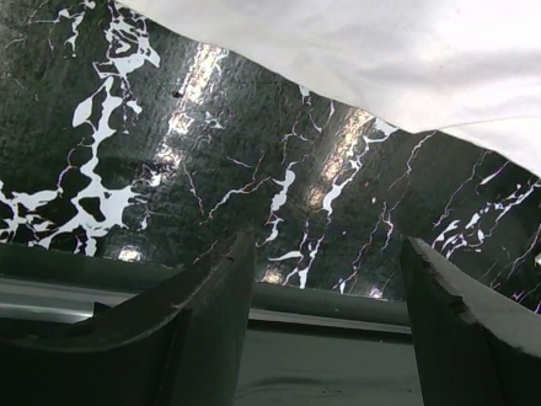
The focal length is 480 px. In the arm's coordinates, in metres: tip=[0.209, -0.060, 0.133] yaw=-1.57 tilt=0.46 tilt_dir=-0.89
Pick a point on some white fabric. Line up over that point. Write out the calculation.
White fabric: pixel (528, 22)
Going straight down, the gripper lands at: (244, 95)
Gap right in the picture ~ 0.164 m
Gap up in the picture ~ 0.026 m
Picture right, in the arm's axes = (cos(yaw), sin(yaw)) = (cos(-1.57), sin(-1.57)) = (0.001, -1.000)
Picture up, in the arm's axes = (-sin(yaw), cos(yaw)) = (1.000, 0.001)
Move = gap right * picture right + gap up * picture up = 0.164 * (0.001, -1.000) + 0.026 * (1.000, 0.001) = (0.026, -0.164) m
Goal = tip + move = (0.209, -0.060) + (0.026, -0.164) = (0.235, -0.224) m
Length of the move = sqrt(0.026**2 + (-0.164)**2) = 0.166 m
Lined up before moving (within 0.02 m)? 0.166 >= 0.02, so no
